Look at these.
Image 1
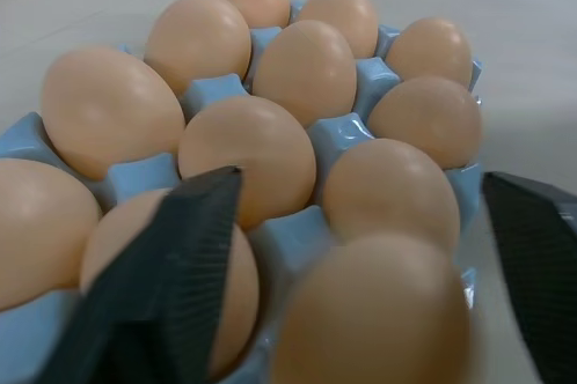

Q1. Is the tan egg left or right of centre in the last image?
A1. left

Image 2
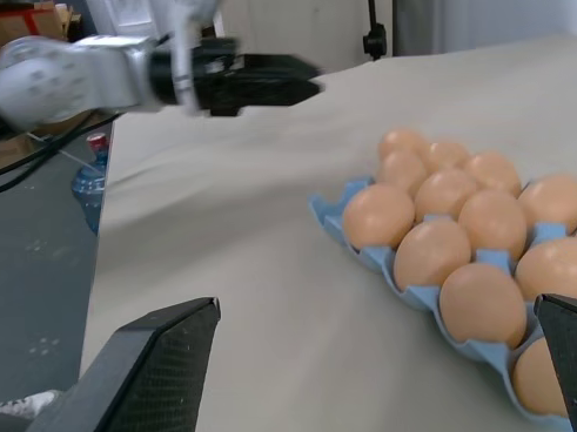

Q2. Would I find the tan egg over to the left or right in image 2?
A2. right

